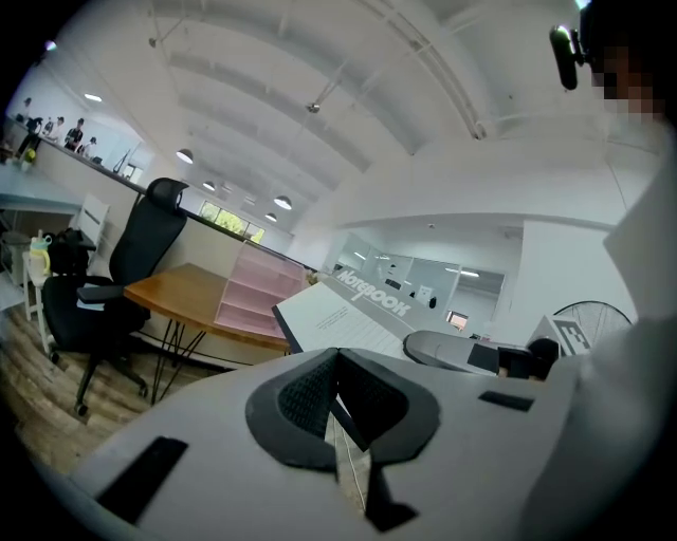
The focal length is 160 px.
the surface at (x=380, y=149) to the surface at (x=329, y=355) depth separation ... 8.2 feet
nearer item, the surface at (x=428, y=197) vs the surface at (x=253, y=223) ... the surface at (x=428, y=197)
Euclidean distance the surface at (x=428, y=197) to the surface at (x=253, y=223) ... 18.6 feet
